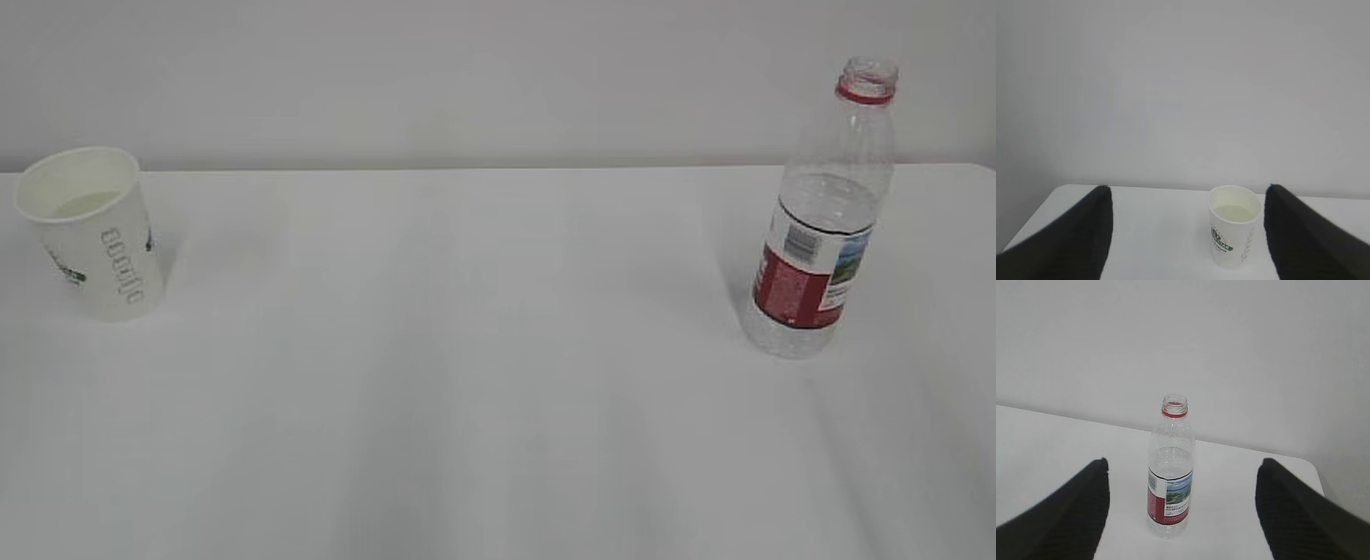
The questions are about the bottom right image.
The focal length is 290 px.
Find the distance between the surface at column 1021, row 445 and the camera. (Unit: millimeters) 572 mm
Assess if the surface at column 1168, row 451 is at a larger distance from the camera than the surface at column 1245, row 527. (Y/N) N
Between the surface at column 1245, row 527 and the surface at column 1313, row 383, how far is it? (Unit: millimeters) 289 mm
